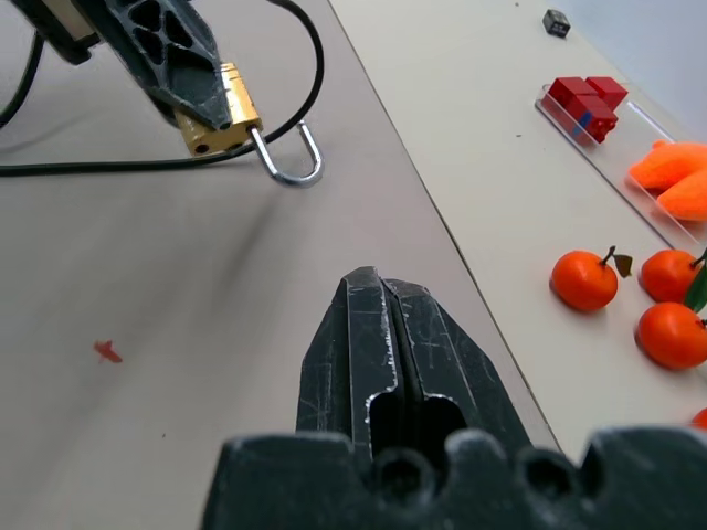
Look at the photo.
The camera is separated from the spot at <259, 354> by two hundred twenty-one millimetres.
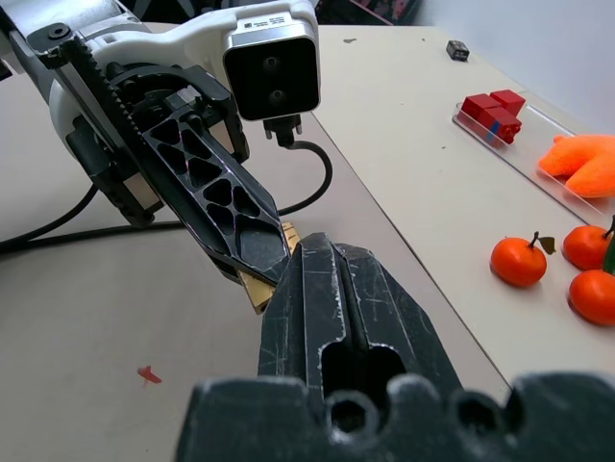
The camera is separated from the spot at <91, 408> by two hundred eight millimetres.
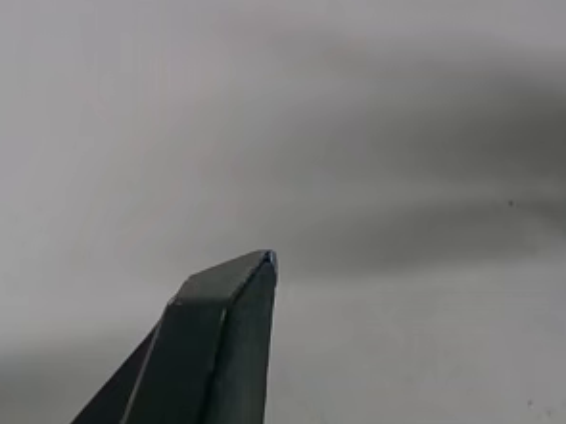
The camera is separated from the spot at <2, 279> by one hundred seventy-three millimetres.
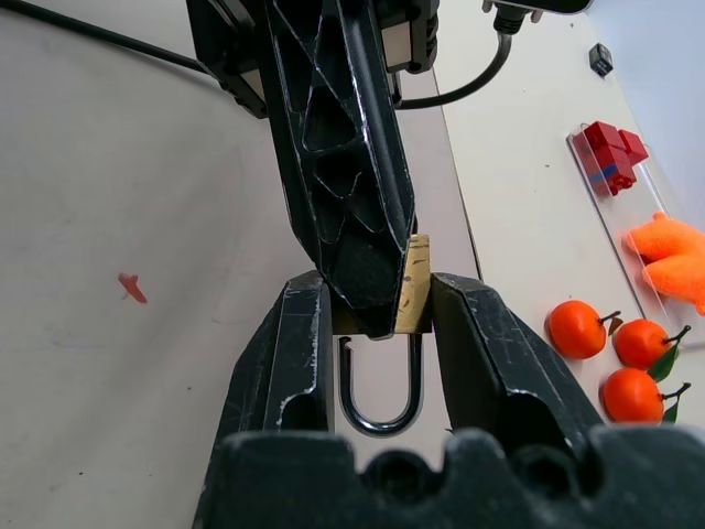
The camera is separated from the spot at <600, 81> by six hundred nine millimetres.
